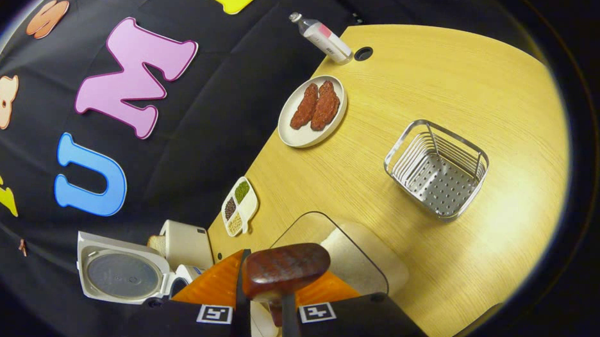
the spot at pixel (x=322, y=161) depth = 0.414m
the spot at pixel (x=263, y=136) → the spot at pixel (x=152, y=49) length = 0.500m
nearer item, the spot at pixel (x=333, y=137) vs the spot at pixel (x=173, y=118) = the spot at pixel (x=333, y=137)
